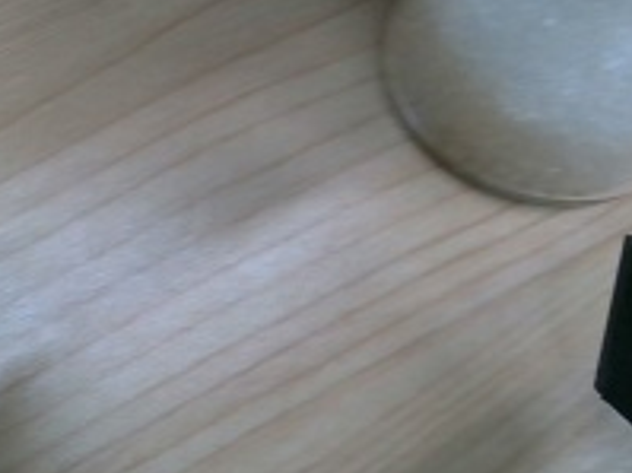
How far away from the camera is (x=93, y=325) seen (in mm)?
96

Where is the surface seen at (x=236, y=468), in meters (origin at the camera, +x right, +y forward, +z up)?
(-0.011, 0.091, -0.031)

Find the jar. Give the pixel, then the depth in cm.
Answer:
[608, 14], 9.1 cm

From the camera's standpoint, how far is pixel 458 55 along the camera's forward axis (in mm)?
104

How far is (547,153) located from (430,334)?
3.2cm

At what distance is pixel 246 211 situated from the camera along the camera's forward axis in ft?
0.353

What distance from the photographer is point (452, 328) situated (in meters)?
0.105

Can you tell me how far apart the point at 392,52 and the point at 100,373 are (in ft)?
0.232

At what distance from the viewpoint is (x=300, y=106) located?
4.63 inches

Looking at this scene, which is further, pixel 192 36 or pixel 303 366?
pixel 192 36

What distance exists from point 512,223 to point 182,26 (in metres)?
0.065

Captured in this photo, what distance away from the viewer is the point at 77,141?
0.353ft

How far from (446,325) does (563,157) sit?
0.099 feet

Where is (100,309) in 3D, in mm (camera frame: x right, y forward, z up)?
(-31, 97, -11)

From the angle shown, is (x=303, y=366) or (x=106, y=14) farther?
(x=106, y=14)

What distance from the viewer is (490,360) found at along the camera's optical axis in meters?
0.104

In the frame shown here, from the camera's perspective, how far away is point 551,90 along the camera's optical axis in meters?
0.099
